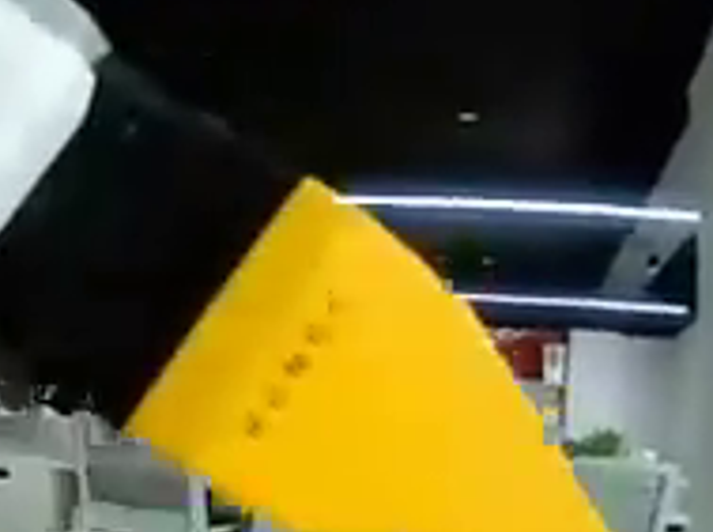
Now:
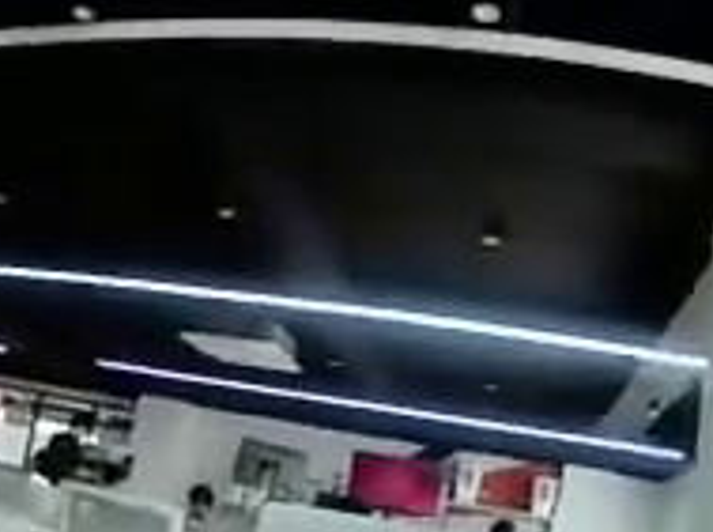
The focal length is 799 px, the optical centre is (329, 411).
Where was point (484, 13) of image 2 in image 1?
out of view
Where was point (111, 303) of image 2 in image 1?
hidden
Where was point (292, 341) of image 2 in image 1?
hidden
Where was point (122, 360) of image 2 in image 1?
hidden
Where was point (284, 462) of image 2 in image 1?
hidden
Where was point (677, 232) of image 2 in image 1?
[654, 89]
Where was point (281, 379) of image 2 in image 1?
hidden
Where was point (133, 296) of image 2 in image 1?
hidden
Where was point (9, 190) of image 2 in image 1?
out of view
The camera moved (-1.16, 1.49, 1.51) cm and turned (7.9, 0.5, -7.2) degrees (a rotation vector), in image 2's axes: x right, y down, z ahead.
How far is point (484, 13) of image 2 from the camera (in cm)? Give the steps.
Match in image 1: out of view, so can't triangulate
Depth by eye: about 251.0 cm
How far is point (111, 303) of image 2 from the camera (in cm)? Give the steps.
Match in image 1: hidden, so can't triangulate
Depth by eye: about 486.5 cm
